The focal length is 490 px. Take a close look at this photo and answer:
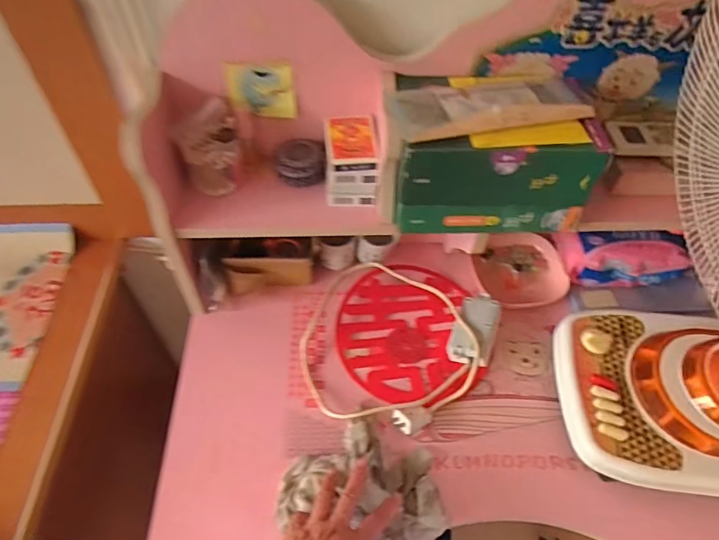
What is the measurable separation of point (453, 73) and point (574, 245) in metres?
0.321

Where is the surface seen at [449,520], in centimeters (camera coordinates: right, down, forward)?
(10.3, 28.5, 55.9)

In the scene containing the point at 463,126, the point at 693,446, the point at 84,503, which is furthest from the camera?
the point at 84,503

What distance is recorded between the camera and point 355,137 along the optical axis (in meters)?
0.594

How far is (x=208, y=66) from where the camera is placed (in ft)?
1.820

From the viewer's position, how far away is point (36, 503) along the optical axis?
1.920ft

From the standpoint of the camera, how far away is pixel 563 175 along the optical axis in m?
0.527

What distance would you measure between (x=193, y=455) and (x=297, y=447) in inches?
5.00

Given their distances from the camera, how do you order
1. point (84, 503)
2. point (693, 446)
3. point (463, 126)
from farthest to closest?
point (84, 503) > point (693, 446) > point (463, 126)

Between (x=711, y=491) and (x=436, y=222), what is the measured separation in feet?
1.423

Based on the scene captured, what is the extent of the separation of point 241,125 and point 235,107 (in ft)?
0.074

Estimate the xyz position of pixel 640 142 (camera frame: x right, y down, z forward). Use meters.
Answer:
(0.359, -0.163, 0.627)

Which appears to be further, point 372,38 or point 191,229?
point 191,229

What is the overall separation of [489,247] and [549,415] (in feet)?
0.944

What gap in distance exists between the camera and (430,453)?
0.610 m

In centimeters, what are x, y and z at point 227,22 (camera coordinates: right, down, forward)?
(-13.8, -25.9, 51.5)

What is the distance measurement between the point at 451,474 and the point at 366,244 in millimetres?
341

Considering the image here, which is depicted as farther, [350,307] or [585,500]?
[350,307]

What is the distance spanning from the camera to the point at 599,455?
1.873 feet

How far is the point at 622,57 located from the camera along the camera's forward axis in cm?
57.3

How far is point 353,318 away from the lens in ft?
2.368

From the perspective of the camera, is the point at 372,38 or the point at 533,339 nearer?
the point at 372,38

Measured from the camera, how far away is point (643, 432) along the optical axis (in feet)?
1.923
